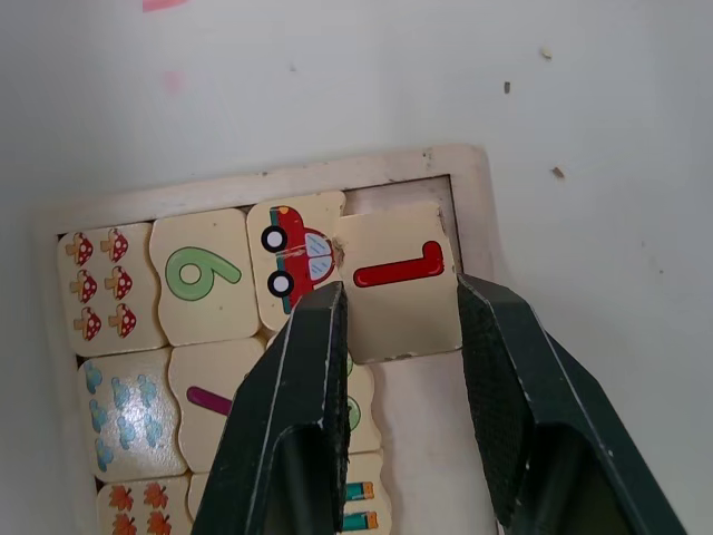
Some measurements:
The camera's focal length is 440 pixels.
width (the tile seen at (x=198, y=250)) (m):
0.03
